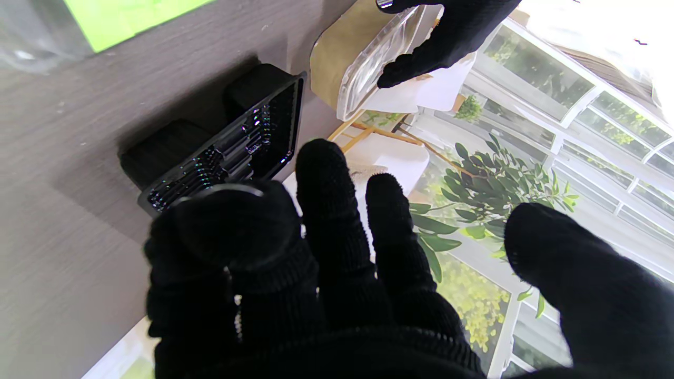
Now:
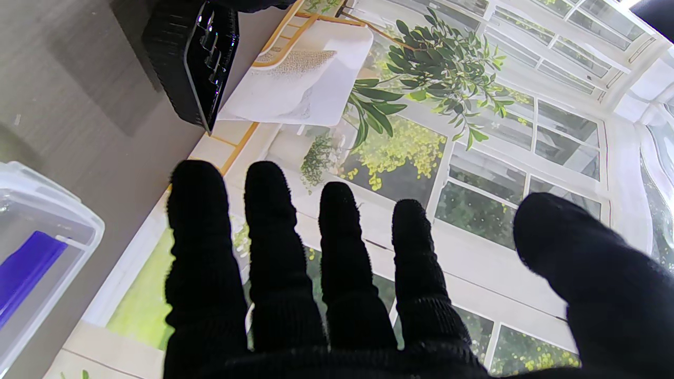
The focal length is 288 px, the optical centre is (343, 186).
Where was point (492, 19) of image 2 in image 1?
[561, 153]
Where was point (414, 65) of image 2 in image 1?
[472, 194]
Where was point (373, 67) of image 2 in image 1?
[425, 190]
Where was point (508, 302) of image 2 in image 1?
out of view
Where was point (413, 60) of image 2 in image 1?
[471, 188]
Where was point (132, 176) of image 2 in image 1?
[109, 303]
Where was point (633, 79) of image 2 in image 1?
out of view
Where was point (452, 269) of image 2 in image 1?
out of view
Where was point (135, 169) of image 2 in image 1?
[114, 296]
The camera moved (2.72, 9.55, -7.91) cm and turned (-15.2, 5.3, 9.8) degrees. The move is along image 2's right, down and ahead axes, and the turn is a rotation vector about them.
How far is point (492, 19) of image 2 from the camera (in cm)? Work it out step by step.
Match in image 1: (561, 153)
Lens distortion: small
Corrected for the turn = (561, 153) rotated by (15.2, -5.3, -9.8) degrees = (522, 40)
Shift in x = 522 - 492 = 30 px
Pixels from centre = 522 - 343 = 179 px
Depth = (focal length * move right - pixels from centre * move ahead) / shift = (288 * 2.72 - 179 * (-7.91)) / 30 = (783.36 - (-1415.89)) / 30 = 2199.25 / 30 = 73.3 cm
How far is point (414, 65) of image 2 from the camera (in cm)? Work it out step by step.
Match in image 1: (472, 194)
Lens distortion: small
Corrected for the turn = (472, 194) rotated by (15.2, -5.3, -9.8) degrees = (438, 98)
Shift in y = 98 - 65 = 33 px
Pixels from centre = 98 - 186 = -88 px
Depth = (focal length * move down - pixels from centre * move ahead) / shift = (288 * 9.55 - (-88) * (-7.91)) / 33 = (2750.4 - 696.08) / 33 = 2054.32 / 33 = 62.3 cm
